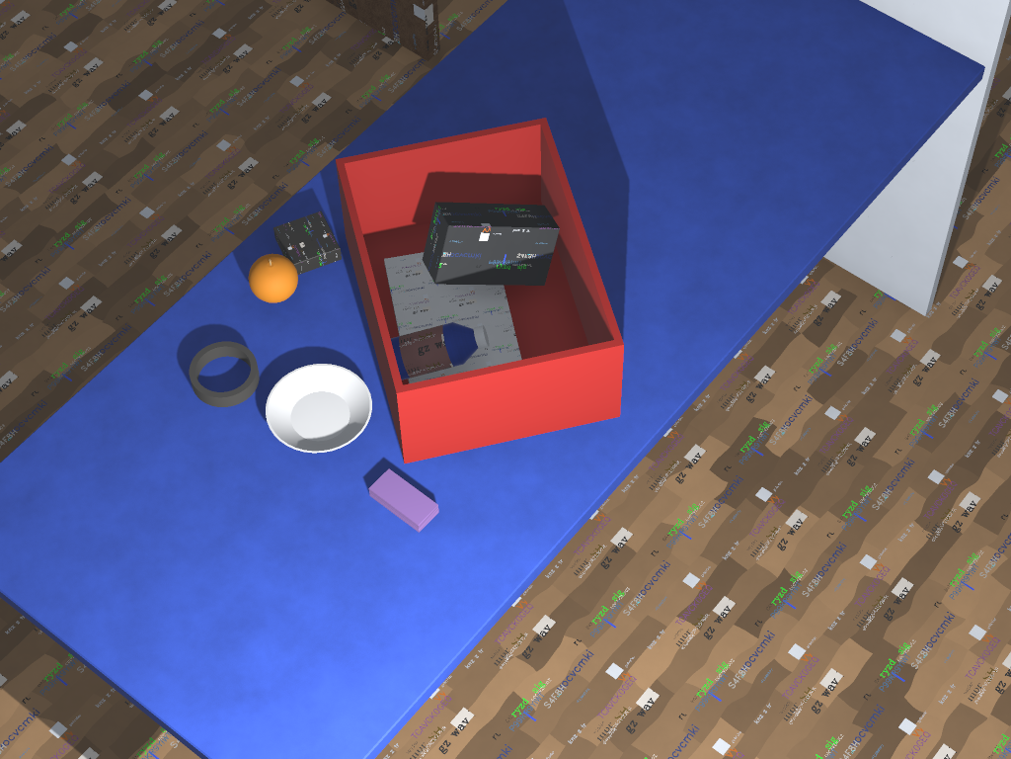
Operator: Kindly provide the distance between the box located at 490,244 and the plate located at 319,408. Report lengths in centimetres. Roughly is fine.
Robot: Looks like 32 cm.
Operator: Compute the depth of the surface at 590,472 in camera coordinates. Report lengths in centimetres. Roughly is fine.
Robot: 267 cm, roughly.
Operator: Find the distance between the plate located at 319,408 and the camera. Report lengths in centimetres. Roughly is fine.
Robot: Somewhere near 273 cm.
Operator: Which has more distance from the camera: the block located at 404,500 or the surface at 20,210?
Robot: The surface at 20,210, I'd say.
